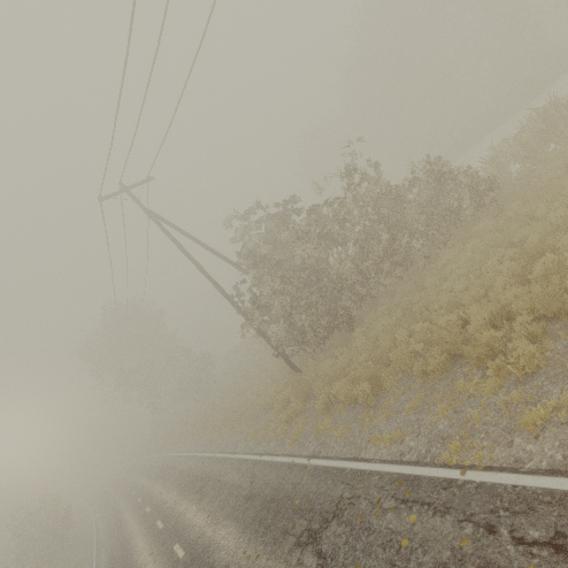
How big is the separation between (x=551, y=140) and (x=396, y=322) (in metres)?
9.77

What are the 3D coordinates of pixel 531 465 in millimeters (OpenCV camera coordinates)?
(3384, 2470, 4583)

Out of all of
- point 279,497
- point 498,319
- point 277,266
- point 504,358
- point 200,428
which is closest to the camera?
point 504,358

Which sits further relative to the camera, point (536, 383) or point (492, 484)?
point (536, 383)

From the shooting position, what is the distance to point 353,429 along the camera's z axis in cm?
938

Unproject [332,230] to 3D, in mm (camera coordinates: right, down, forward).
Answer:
(1923, -2014, 14250)

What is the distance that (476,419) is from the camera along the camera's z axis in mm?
6096

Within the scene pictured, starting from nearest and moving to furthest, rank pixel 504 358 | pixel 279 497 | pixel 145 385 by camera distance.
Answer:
pixel 504 358, pixel 279 497, pixel 145 385

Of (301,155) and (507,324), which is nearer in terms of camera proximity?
(507,324)

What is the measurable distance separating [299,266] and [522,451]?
12.2m

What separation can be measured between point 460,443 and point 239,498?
7884 millimetres

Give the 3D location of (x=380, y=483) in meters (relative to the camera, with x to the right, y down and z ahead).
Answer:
(1.82, 3.78, 6.55)

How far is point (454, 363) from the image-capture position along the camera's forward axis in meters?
8.05

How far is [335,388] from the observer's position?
11.6m

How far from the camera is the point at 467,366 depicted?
759cm

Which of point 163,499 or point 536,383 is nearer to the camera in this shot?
point 536,383

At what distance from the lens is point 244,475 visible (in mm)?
12501

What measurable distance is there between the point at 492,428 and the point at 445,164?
12047 mm

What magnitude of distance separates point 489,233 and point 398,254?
11.8ft

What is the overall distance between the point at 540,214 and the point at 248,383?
19894mm

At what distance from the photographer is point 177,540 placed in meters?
12.4
